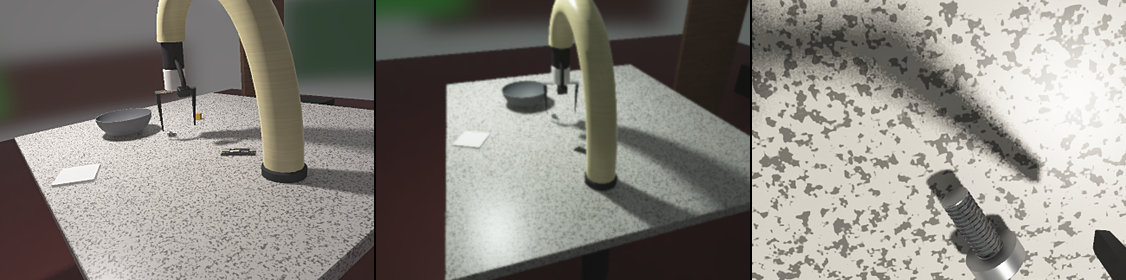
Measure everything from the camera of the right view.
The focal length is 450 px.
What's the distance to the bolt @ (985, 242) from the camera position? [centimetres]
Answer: Maybe 14.6 centimetres.
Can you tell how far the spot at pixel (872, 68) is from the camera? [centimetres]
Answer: Its depth is about 13.7 centimetres.
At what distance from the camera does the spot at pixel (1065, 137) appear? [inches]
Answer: Roughly 5.9 inches from the viewpoint.
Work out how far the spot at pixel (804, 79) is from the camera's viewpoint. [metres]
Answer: It's about 0.137 metres away.
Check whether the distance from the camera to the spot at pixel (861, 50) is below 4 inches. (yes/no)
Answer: no
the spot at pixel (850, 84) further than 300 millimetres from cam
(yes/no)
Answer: no
